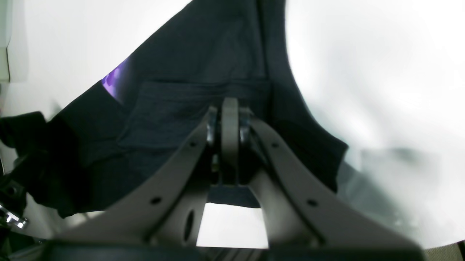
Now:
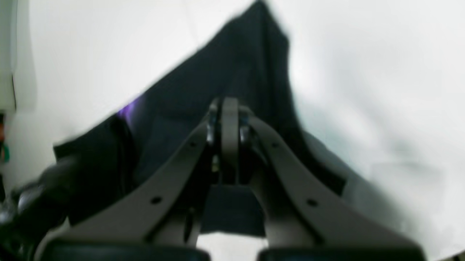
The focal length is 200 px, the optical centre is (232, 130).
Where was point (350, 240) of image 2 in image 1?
on the gripper
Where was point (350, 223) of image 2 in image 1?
on the gripper
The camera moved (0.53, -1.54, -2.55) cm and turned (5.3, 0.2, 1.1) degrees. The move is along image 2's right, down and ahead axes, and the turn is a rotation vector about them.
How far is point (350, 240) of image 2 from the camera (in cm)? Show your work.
In image 1: it moves with the camera, so can't triangulate
Estimated depth ≈ 4.6 cm
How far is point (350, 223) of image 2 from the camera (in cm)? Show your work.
In image 1: it moves with the camera, so can't triangulate
Estimated depth ≈ 5.2 cm
